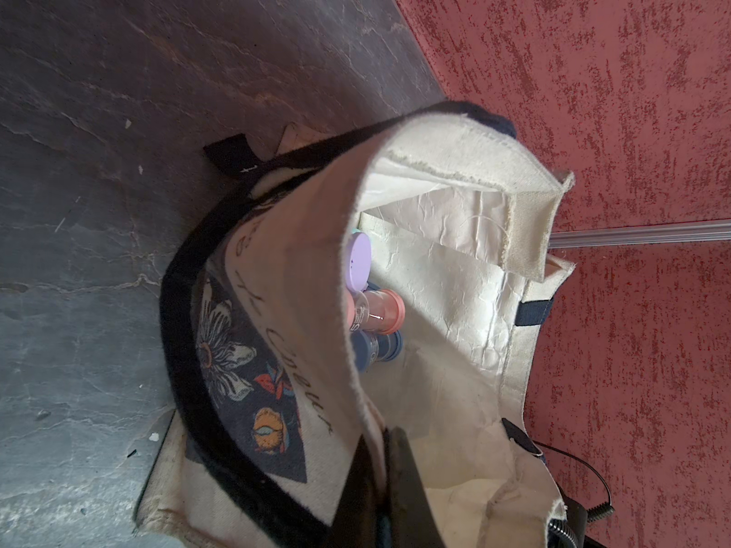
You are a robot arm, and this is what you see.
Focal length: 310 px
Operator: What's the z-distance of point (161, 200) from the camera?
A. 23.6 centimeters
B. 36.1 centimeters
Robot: A. 23.6 centimeters
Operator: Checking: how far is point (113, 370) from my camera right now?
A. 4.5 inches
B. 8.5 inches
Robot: B. 8.5 inches
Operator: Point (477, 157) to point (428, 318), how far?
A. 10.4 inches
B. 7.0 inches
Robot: A. 10.4 inches
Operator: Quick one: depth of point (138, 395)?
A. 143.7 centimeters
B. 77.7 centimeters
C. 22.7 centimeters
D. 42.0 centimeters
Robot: C. 22.7 centimeters
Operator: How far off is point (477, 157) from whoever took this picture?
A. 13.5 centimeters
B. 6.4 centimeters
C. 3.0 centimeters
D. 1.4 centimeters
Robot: A. 13.5 centimeters
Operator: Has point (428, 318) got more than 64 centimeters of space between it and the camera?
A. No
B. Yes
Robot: A. No
